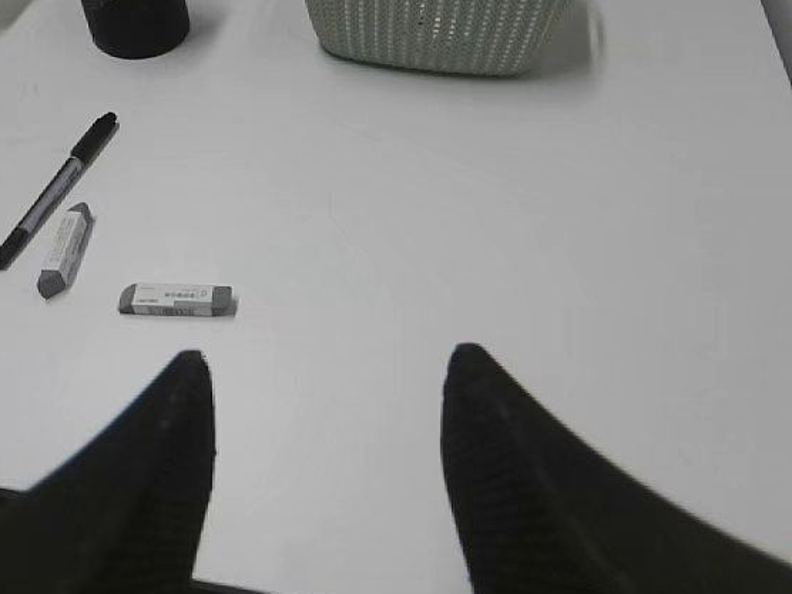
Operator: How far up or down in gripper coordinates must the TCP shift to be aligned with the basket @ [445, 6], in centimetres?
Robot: You'd move 3.3 centimetres up.
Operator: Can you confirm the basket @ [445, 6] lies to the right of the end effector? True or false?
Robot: True.
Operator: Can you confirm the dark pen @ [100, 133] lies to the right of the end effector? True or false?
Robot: False.
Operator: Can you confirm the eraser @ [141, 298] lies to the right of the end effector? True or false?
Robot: False.
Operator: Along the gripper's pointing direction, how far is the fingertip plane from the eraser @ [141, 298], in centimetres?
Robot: I'd say 24.5 centimetres.
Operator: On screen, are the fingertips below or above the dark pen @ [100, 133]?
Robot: The fingertips appear below the dark pen @ [100, 133] in the picture.
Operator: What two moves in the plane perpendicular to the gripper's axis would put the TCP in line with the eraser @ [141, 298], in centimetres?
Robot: It's 10.1 centimetres left and 10.7 centimetres down in the gripper's frame.
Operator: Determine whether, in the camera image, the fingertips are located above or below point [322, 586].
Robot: In the camera image, the fingertips are above point [322, 586].
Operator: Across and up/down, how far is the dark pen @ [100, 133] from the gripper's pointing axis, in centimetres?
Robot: It's 14.6 centimetres left and 4.3 centimetres down.
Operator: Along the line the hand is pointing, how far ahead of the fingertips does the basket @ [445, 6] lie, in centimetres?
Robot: Close to 37.9 centimetres.
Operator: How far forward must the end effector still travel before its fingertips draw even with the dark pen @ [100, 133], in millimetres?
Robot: It's 359 millimetres.
